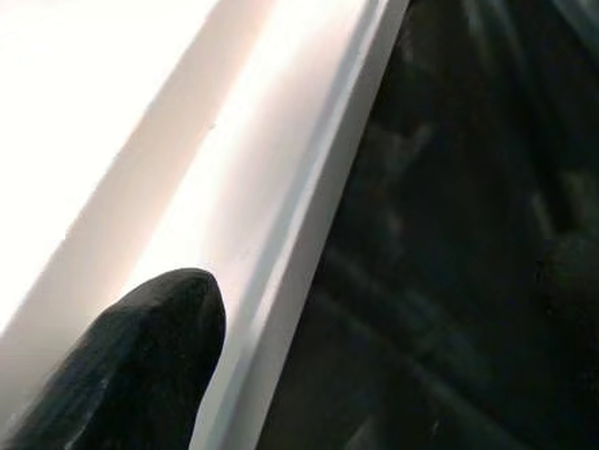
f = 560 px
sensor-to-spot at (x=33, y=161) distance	7.5 inches.
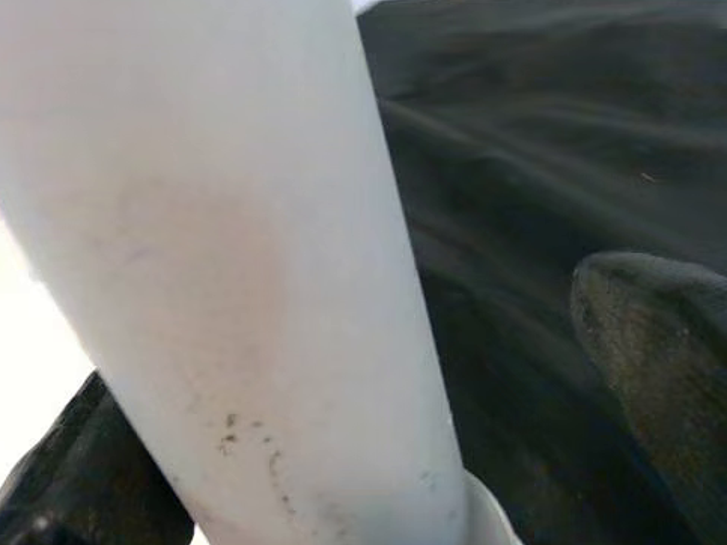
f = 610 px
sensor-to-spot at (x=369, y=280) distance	2.4 inches.
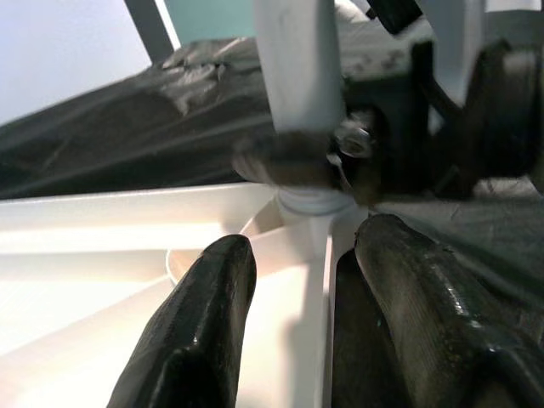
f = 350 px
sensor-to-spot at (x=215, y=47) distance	21.2 inches.
